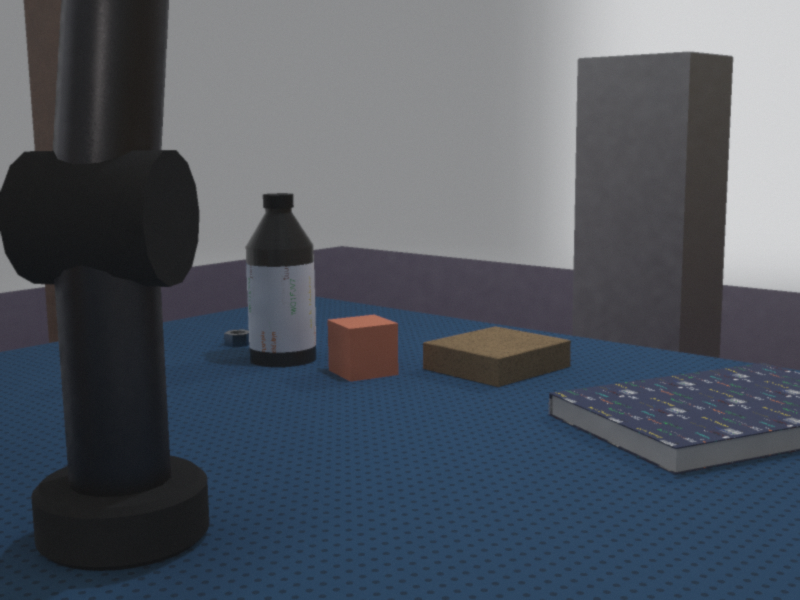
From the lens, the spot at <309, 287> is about 38 inches away.
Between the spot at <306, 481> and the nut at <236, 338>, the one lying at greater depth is the nut at <236, 338>.
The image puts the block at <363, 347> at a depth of 36 inches.
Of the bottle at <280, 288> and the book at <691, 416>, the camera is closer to the book.
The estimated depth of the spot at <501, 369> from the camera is 35 inches.
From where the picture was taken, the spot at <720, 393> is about 31 inches away.
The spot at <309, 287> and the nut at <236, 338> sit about 5 inches from each other.
